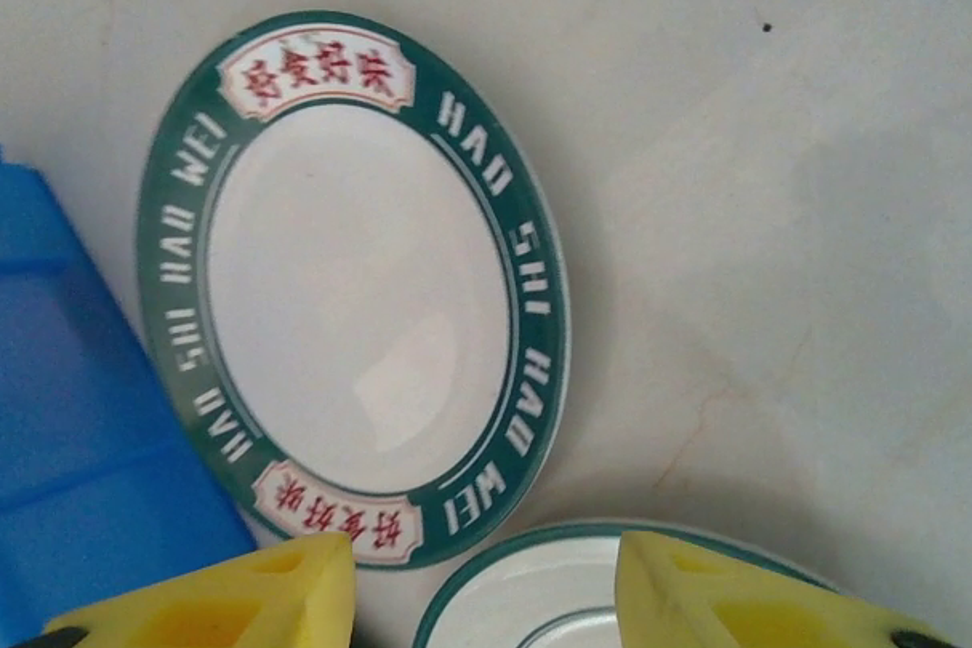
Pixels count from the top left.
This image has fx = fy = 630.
Question: Is the separation between the plate seen at x=354, y=295 and the tool tip below 10 in? (Y/N)
Answer: Y.

